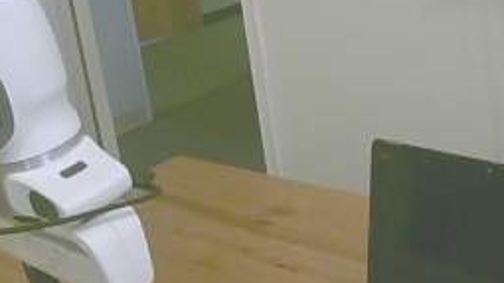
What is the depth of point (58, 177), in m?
0.599
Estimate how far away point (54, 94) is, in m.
0.603
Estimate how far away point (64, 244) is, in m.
0.632
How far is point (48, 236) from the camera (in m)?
0.648
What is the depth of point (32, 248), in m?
0.670
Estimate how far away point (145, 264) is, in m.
0.613
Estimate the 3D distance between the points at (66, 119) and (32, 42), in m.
0.070
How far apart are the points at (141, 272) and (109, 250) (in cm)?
3.6
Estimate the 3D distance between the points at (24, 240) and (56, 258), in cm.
4.7
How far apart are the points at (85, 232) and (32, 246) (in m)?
0.114
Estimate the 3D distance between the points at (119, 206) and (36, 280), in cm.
16.4
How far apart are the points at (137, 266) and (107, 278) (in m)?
0.025
